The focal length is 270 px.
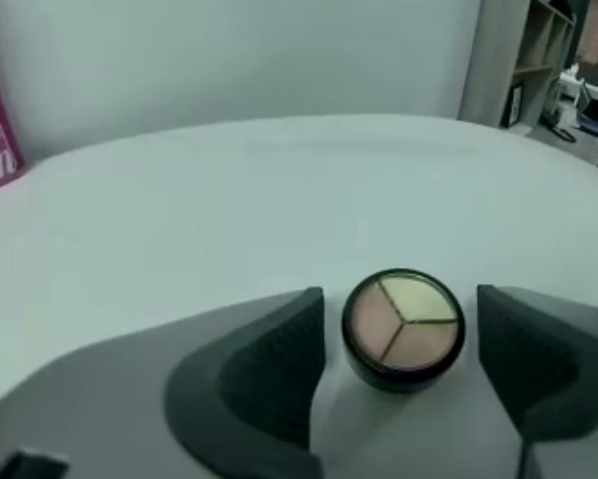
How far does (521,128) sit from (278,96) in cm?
114.4

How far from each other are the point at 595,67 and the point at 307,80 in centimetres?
312.8

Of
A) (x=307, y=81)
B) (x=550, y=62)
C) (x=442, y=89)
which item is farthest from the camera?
(x=550, y=62)

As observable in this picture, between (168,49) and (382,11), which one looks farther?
(382,11)

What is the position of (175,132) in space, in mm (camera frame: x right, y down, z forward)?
(-132, -101, 273)

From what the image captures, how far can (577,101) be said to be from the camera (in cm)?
141.9

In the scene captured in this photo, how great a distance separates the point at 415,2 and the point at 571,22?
104.6cm

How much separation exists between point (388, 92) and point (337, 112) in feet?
0.429

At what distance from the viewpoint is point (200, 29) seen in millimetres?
267

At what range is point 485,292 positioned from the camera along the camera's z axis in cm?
7.9

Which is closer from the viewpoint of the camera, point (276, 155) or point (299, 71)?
point (276, 155)

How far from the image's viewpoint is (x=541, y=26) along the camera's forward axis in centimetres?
44.4

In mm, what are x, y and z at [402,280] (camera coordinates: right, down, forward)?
(37, 16, 99)

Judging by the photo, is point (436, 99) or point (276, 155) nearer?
point (276, 155)

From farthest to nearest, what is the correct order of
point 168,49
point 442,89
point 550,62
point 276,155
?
point 550,62 → point 442,89 → point 168,49 → point 276,155

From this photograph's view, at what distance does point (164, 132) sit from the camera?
273mm

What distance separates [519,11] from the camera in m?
0.334

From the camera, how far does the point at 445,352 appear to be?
0.096 metres

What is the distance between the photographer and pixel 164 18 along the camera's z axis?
243 mm

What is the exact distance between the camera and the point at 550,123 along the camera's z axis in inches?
32.45

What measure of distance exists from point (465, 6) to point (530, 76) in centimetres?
71.4

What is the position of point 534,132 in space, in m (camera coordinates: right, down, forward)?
(1.020, -0.431, 0.824)

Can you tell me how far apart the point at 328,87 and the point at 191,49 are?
0.216 metres
